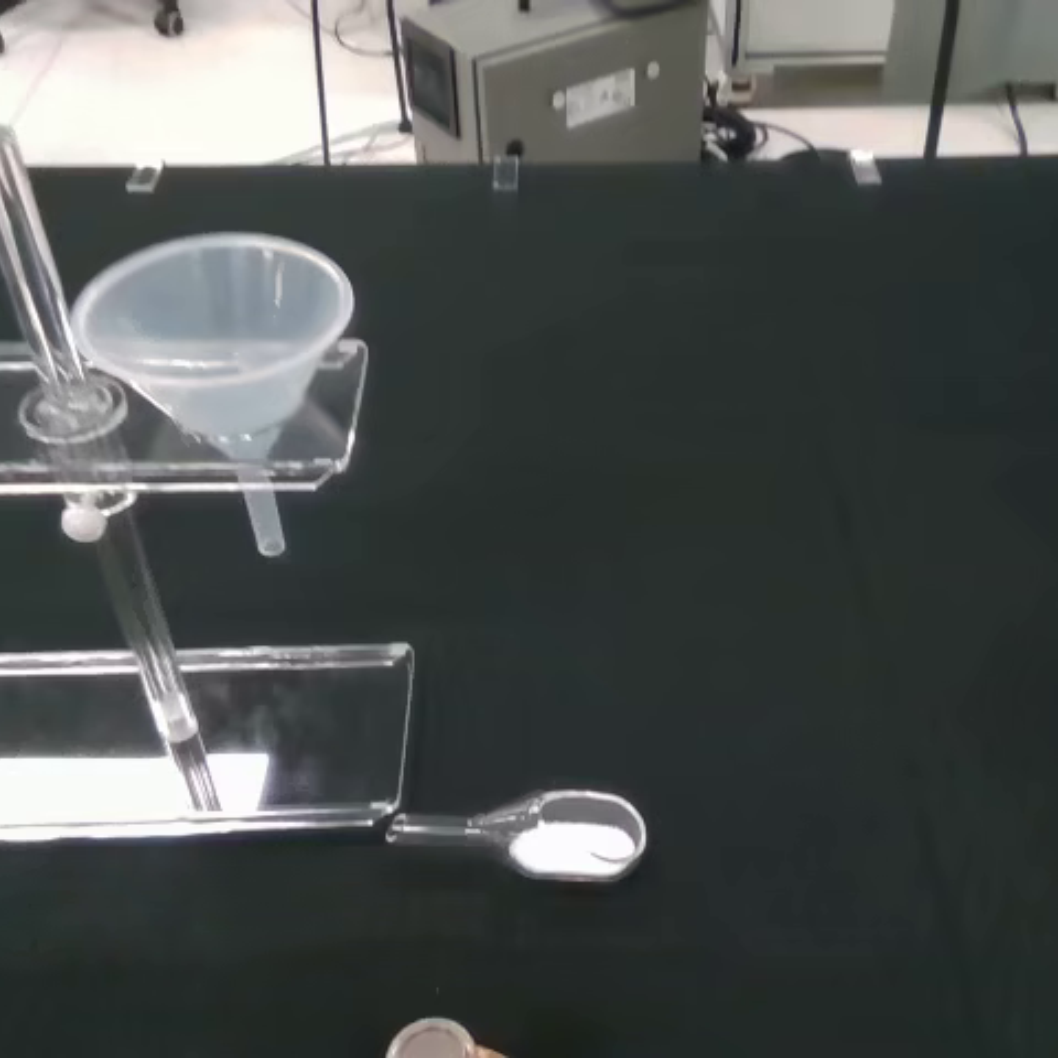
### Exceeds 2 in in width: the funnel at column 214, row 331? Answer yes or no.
Yes.

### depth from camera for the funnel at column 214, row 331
It's roughly 479 mm from the lens.

